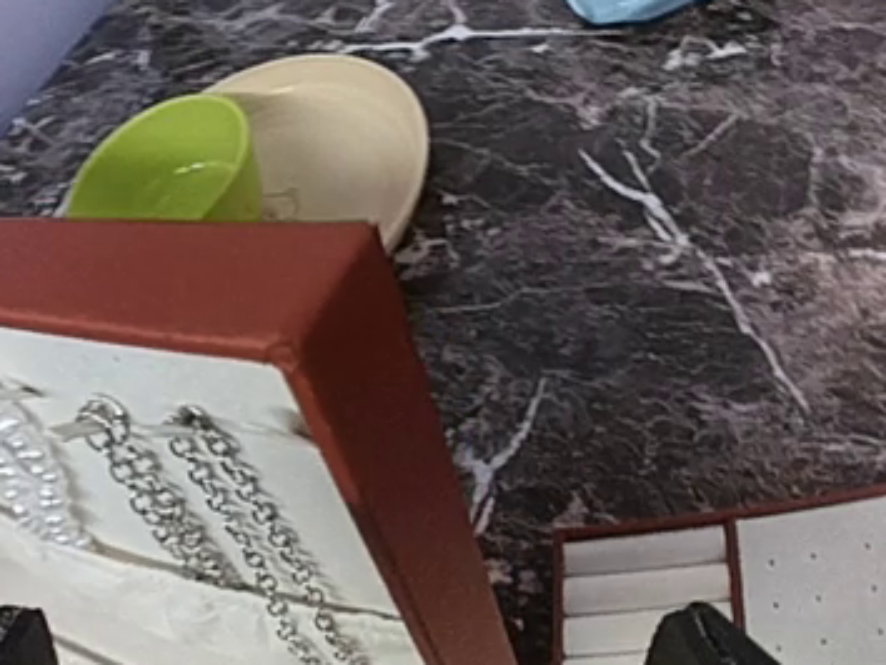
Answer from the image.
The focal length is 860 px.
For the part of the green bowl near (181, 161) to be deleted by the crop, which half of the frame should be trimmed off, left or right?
left
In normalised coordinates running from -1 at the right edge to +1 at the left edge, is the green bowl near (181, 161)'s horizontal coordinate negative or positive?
positive
